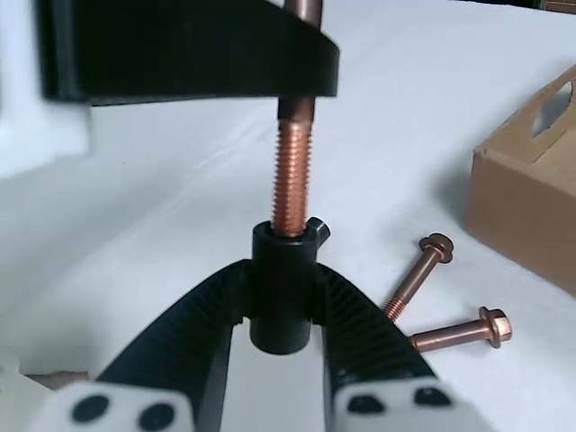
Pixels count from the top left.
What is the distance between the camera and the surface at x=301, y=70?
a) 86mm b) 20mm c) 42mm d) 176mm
a)
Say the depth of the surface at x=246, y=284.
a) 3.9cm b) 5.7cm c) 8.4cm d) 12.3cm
d)
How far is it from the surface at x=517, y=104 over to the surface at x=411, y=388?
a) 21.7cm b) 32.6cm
b)
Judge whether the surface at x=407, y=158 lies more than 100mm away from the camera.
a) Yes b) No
a)
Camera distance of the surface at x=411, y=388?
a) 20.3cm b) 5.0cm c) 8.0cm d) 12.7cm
c)
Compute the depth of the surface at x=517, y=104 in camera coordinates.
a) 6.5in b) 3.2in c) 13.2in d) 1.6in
c)
